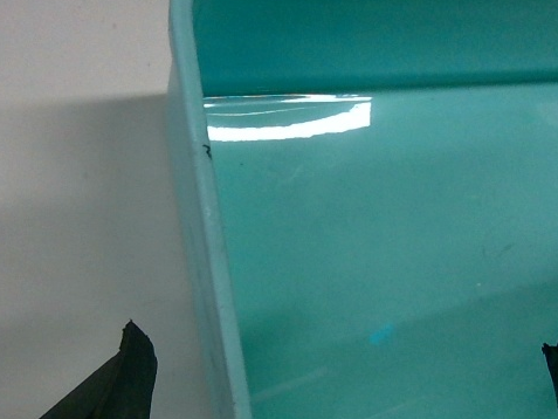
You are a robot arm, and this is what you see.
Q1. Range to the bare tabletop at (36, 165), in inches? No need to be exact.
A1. Its depth is about 7 in.

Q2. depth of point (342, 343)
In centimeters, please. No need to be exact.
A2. Roughly 21 cm.

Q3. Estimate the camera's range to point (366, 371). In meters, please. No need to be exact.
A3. Its depth is about 0.22 m.

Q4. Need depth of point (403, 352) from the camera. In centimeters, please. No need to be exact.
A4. It's about 22 cm away.

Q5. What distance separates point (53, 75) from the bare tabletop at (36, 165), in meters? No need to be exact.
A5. Estimated: 0.03 m.

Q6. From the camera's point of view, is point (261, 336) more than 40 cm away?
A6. No.

